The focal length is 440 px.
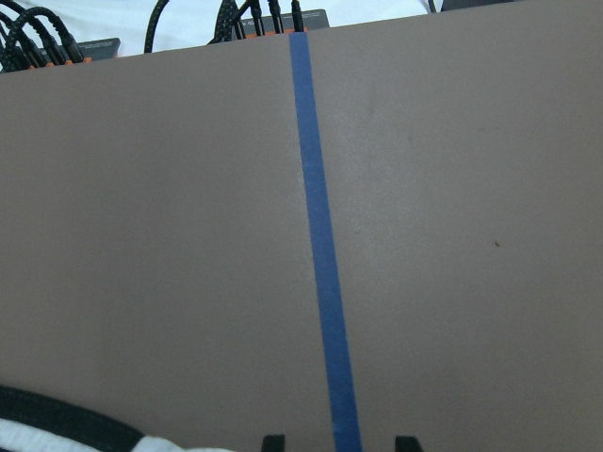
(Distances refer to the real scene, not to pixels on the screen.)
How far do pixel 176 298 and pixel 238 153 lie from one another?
0.254 ft

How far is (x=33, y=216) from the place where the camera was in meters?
0.212

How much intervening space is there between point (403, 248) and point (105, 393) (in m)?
0.141

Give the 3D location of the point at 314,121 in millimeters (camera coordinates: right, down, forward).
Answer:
(6, -53, 224)

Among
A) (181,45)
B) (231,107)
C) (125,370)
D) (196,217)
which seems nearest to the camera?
(125,370)

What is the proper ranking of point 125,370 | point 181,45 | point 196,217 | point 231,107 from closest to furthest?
point 125,370 < point 196,217 < point 231,107 < point 181,45

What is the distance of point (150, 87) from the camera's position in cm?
23.9

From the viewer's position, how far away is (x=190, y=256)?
0.656ft

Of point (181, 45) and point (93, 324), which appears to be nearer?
point (93, 324)

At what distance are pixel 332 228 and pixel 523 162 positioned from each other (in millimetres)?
98

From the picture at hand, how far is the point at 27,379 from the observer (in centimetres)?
18.3

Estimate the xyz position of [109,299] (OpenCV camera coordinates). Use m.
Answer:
(-0.086, 0.034, 0.194)

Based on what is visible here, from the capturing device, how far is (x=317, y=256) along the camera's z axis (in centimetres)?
19.6

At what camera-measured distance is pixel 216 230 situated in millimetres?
204

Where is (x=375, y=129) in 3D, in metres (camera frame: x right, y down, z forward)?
(0.037, -0.048, 0.220)

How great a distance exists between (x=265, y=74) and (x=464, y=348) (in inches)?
6.67

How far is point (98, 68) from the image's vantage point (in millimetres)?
246

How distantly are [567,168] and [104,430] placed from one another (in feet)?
0.768

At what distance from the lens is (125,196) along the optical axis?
214mm

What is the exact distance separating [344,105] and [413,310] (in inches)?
4.32

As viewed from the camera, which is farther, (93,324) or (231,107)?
(231,107)

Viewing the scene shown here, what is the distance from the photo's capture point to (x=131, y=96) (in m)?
0.237
